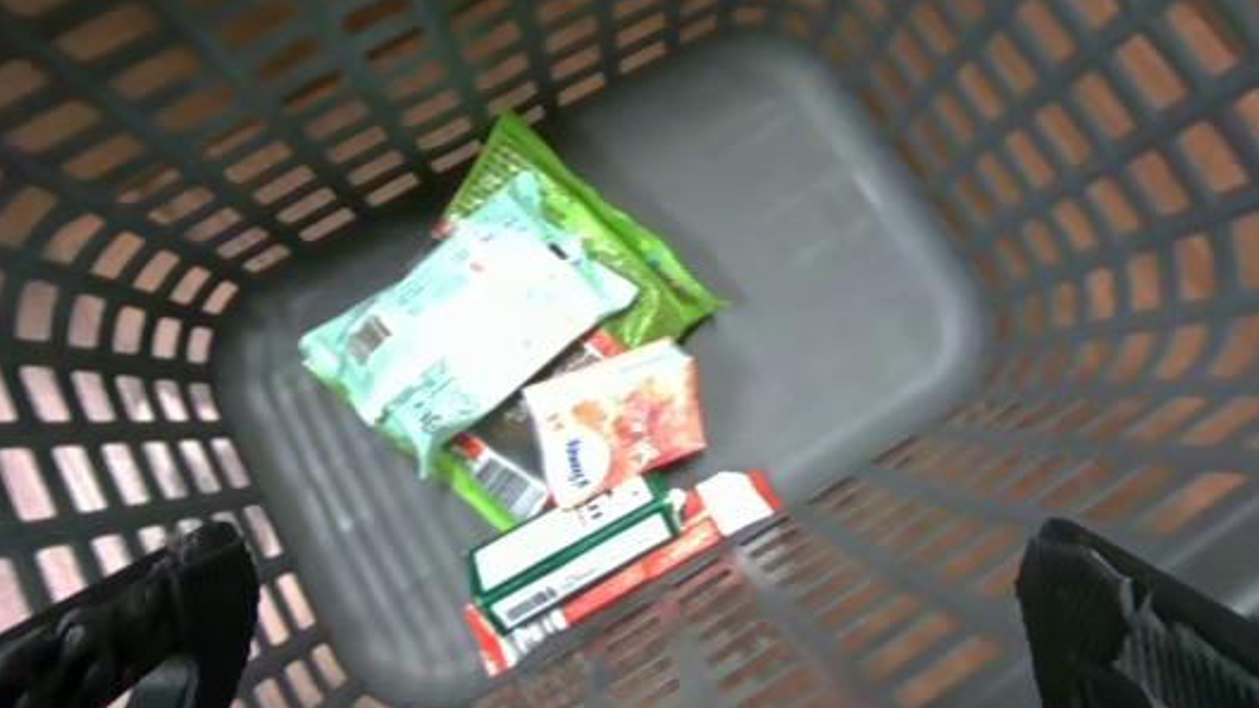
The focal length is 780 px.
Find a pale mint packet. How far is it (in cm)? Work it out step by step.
Position in the image: (437, 346)
Opposite edges: (359, 409), (569, 234)
Size in the image = sqrt((569 - 359)**2 + (409 - 234)**2) = 273 px
Real size ~ 12.1 cm
Depth = focal length * real size / size in the image = 780 * 12.1 / 273 = 34.6 cm
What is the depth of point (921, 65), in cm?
33.8
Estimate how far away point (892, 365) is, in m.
0.39
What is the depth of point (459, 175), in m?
0.39
